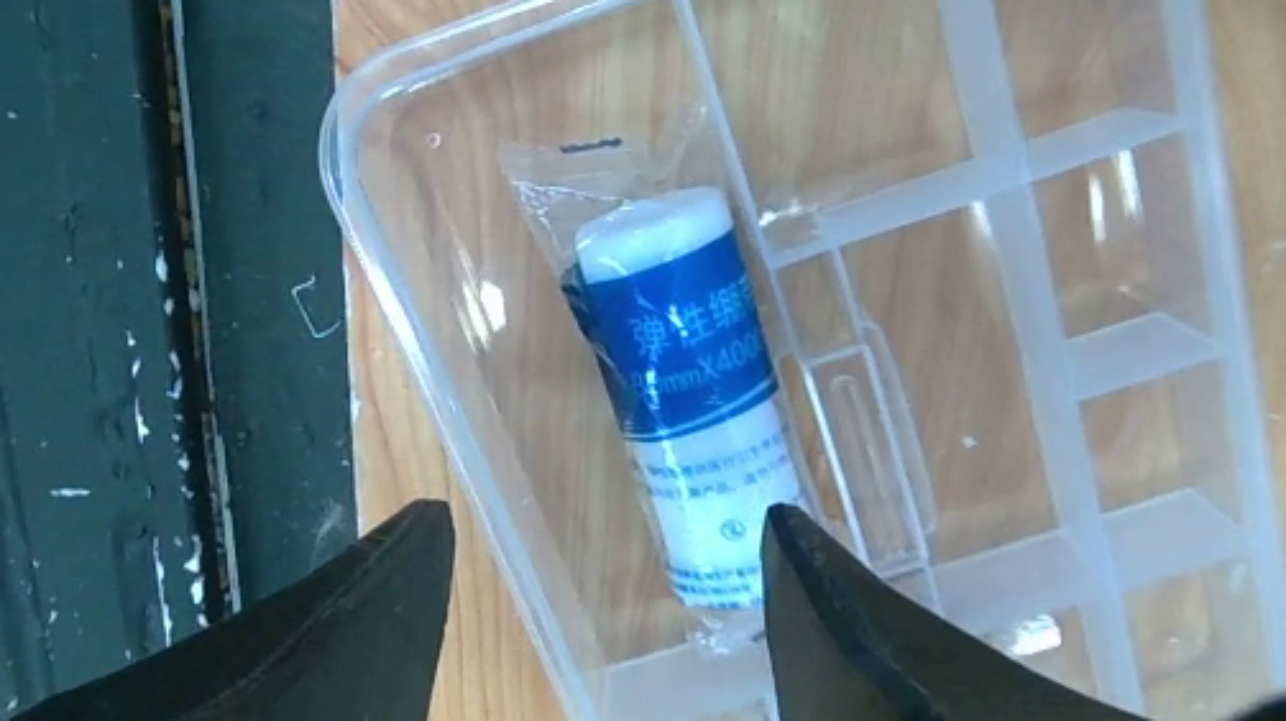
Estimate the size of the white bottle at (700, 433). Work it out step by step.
True size ≈ 8.4 cm
Edge pixels: (637, 203), (749, 607)
Apparent size = √((749 - 637)² + (607 - 203)²) = 419 px
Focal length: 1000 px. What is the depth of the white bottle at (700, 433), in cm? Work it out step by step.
Distance from the camera = focal length × true size / apparent size = 1000 × 8.4 / 419 = 20.0 cm
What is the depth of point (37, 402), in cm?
22.1
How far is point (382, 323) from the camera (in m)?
0.216
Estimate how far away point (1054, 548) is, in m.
0.234
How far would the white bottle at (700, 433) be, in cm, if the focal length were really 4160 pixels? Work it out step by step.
Distance from the camera = focal length × true size / apparent size = 4160 × 8.4 / 419 = 83.4 cm
